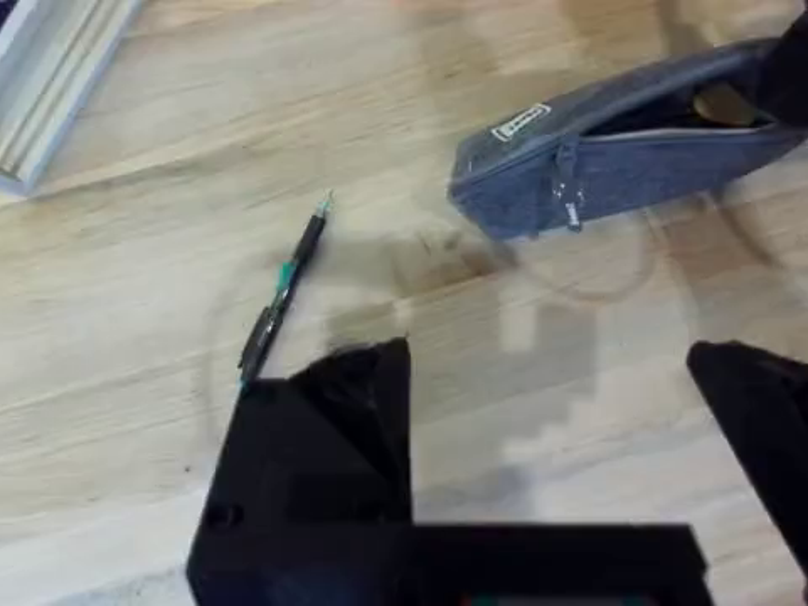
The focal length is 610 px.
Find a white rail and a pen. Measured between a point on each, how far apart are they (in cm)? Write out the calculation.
White rail: pixel (31, 85), depth ≈ 41.6 cm
Pen: pixel (285, 302), depth ≈ 43.2 cm
Gap across the image ≈ 22.4 cm
Depth gap = 43.2 - 41.6 = 1.6 cm
Distance = √(gap across the image² + depth gap²) = √(22.4² + 1.6²) = 22.5 cm
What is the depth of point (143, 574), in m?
0.432
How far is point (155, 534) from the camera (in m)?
0.432
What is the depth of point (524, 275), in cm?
44.6
